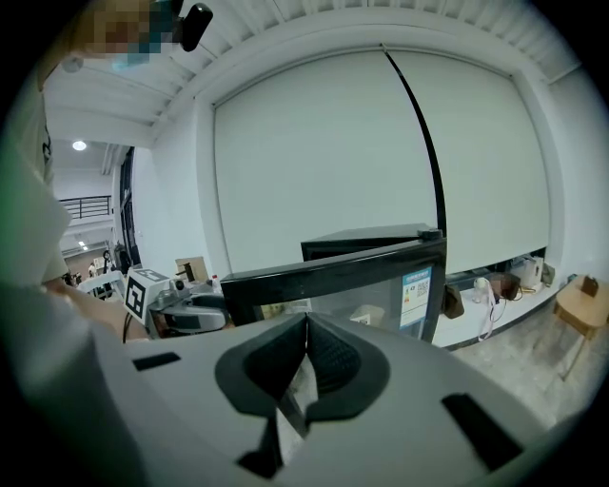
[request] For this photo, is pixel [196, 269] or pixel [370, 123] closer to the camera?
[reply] pixel [370, 123]
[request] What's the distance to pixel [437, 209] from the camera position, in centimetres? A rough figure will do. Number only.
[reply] 78
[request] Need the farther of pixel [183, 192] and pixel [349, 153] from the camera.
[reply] pixel [183, 192]
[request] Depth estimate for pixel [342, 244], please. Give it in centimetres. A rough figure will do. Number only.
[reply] 39
